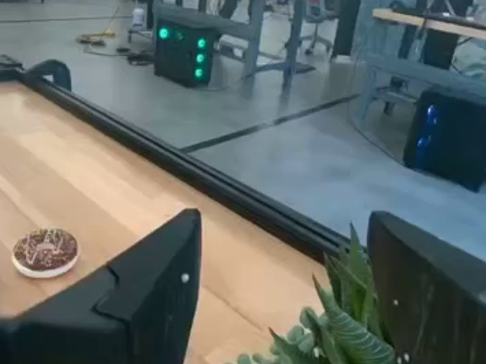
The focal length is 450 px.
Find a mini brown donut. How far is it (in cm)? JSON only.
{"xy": [44, 251], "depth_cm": 34.5}
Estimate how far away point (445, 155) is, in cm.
247.3
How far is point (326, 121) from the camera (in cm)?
316.9
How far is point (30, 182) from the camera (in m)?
0.456
